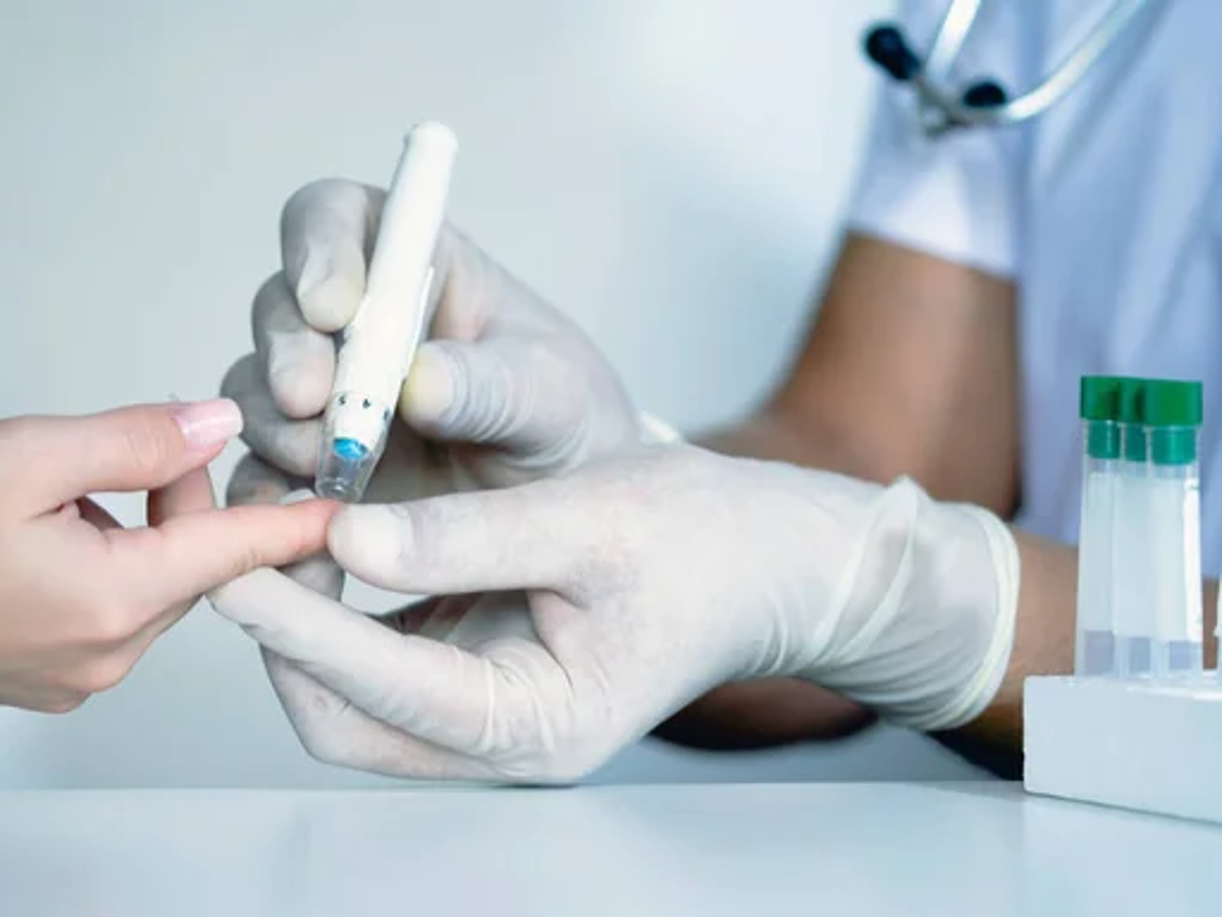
**wondering how long the white pen barrel at (387, 314) is
Round it.**
roughly 0.10 meters

**Measure the green tube cap at (1173, 421) for me, longest side. Round it.**
roughly 0.02 meters

**Is the white pen barrel at (387, 314) small enough across to fit a 0.029 meters opening? Return a boolean.**
true

**teleop here, will the green tube cap at (1173, 421) fit between the pads at 0.03 meters open? Return a boolean.**
true

**Work out how far the white latex glove at (628, 612) is from the camera's viewpoint. Round it.**
roughly 0.65 meters

